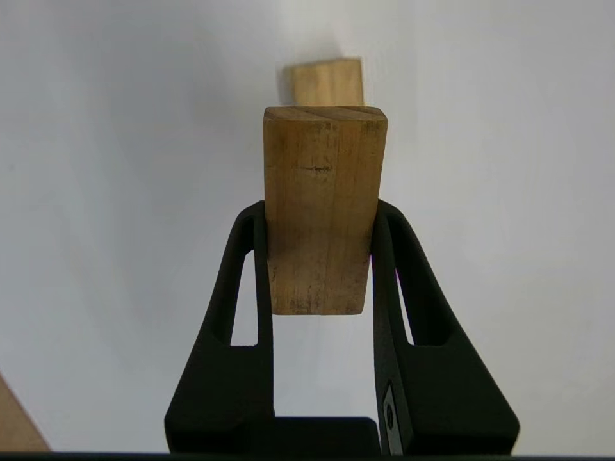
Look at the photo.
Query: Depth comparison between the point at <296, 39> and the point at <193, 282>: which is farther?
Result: the point at <193, 282>
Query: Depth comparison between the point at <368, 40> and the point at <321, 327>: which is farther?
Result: the point at <321, 327>
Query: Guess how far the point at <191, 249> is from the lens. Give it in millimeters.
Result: approximately 256 millimetres
